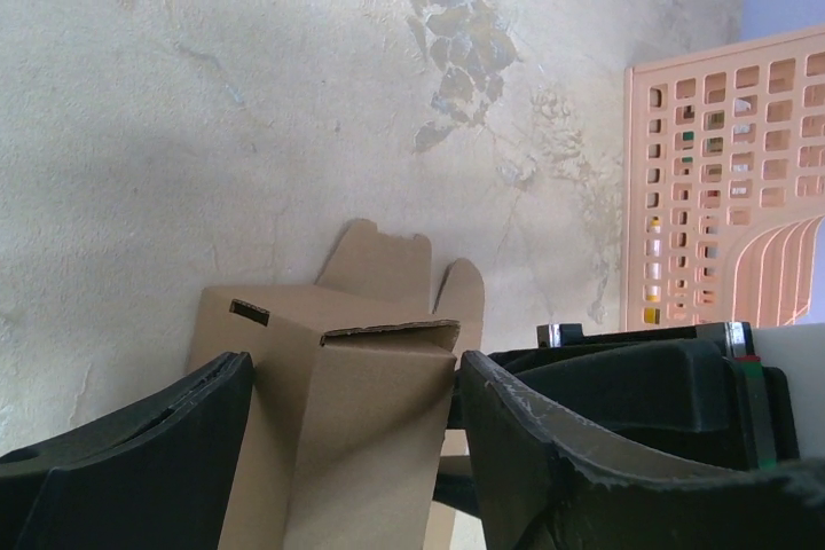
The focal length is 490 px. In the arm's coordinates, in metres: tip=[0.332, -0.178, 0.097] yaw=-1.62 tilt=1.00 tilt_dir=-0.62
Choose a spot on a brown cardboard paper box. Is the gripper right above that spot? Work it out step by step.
Brown cardboard paper box: pixel (346, 344)
Where the gripper would land: (354, 363)
Error right in the image ≈ -0.012 m
Error up in the image ≈ 0.009 m
Image right, in the arm's axes = (cos(yaw), sin(yaw)) = (cos(-1.62), sin(-1.62)) = (-0.049, -0.999)
Image up, in the arm's axes = (-sin(yaw), cos(yaw)) = (0.999, -0.049)
Move = error right · image right + error up · image up = -0.012 · (-0.049, -0.999) + 0.009 · (0.999, -0.049) = (0.010, 0.012) m
New position = tip + move = (0.332, -0.178) + (0.010, 0.012) = (0.342, -0.166) m
Length of the move = √(0.010² + 0.012²) = 0.016 m
Lined up (within 0.02 m)? 0.016 < 0.02, so yes
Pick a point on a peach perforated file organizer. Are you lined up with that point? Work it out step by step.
Peach perforated file organizer: pixel (741, 109)
Where the gripper would land: (354, 363)
Error right in the image ≈ 0.369 m
Error up in the image ≈ 0.149 m
Image right, in the arm's axes = (cos(yaw), sin(yaw)) = (cos(-1.62), sin(-1.62)) = (-0.049, -0.999)
Image up, in the arm's axes = (-sin(yaw), cos(yaw)) = (0.999, -0.049)
Move = error right · image right + error up · image up = 0.369 · (-0.049, -0.999) + 0.149 · (0.999, -0.049) = (0.131, -0.376) m
New position = tip + move = (0.332, -0.178) + (0.131, -0.376) = (0.463, -0.554) m
Length of the move = √(0.131² + (-0.376)²) = 0.398 m
Lined up (within 0.02 m)? 0.398 ≥ 0.02, so no
